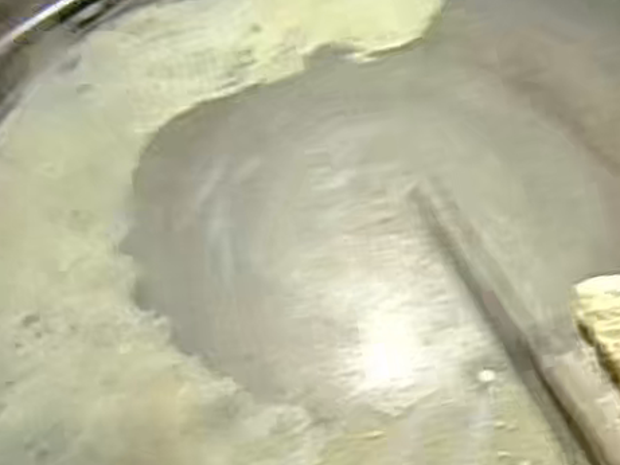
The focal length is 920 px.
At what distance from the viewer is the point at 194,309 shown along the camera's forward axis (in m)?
0.613

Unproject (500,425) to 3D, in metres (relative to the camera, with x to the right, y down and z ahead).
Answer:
(0.115, 0.116, 0.539)

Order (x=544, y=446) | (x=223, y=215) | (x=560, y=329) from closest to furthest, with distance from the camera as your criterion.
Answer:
(x=544, y=446) → (x=560, y=329) → (x=223, y=215)

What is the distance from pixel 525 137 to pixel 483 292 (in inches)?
5.88

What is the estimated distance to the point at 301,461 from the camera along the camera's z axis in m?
0.537

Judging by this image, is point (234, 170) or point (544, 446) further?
point (234, 170)

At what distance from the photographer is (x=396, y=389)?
0.560m

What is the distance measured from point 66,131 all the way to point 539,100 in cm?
36.6

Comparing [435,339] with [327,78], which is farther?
[327,78]

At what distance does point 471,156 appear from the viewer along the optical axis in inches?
26.50

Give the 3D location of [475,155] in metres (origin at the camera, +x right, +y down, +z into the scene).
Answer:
(0.122, -0.057, 0.674)

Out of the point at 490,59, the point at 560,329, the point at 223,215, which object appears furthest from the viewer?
the point at 490,59

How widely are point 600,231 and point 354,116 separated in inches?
8.09

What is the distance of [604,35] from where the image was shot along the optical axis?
0.733 m

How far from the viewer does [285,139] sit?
27.54 inches

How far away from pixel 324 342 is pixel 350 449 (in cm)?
7.7

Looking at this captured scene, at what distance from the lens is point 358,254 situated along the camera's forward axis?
62.5cm

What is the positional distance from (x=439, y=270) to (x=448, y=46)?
22.7 cm

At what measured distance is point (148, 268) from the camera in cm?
64.2

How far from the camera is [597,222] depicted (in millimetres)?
631

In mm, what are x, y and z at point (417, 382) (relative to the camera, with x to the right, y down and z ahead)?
(67, 93, 561)

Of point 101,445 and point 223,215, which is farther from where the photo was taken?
point 223,215

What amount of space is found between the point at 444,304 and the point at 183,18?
1.205 ft
